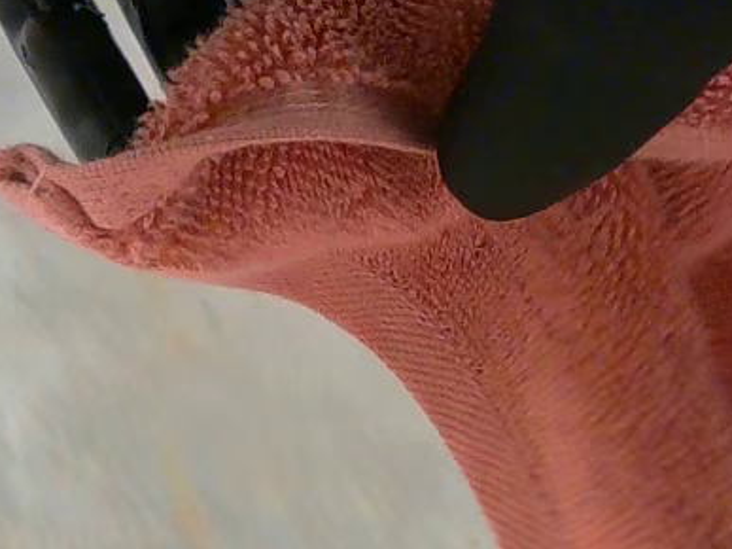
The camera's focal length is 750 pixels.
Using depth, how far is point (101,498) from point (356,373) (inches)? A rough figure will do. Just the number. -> 9
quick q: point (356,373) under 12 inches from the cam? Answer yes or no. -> No
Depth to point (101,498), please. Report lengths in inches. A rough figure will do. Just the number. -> 23
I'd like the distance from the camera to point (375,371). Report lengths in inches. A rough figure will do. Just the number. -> 24
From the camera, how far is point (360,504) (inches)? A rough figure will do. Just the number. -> 23
